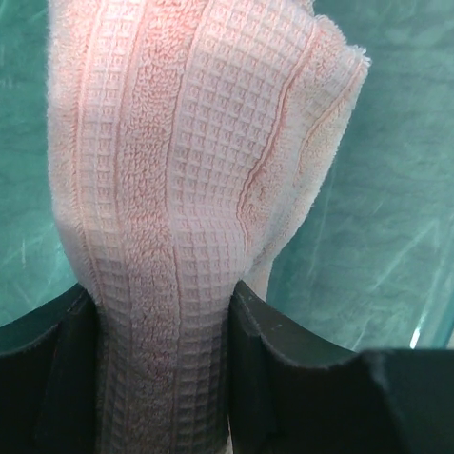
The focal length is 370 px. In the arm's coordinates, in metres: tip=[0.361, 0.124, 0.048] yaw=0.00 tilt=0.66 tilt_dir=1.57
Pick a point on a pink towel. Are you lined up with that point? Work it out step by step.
Pink towel: at (200, 113)
Going straight down, the gripper lands at: (168, 275)
Gap right in the image: about 0.010 m
Gap up in the image: about 0.059 m
Image right, in the arm's axes = (cos(yaw), sin(yaw)) = (cos(0.00), sin(0.00)) = (1.000, 0.000)
Image up, in the arm's axes = (-sin(yaw), cos(yaw)) = (0.000, 1.000)
Move = gap right * image right + gap up * image up = 0.010 * (1.000, 0.000) + 0.059 * (0.000, 1.000) = (0.010, 0.059) m
Goal = tip + move = (0.361, 0.124) + (0.010, 0.059) = (0.371, 0.183) m
Length of the move = sqrt(0.010^2 + 0.059^2) = 0.060 m
Lined up (within 0.02 m)? 0.060 >= 0.02, so no
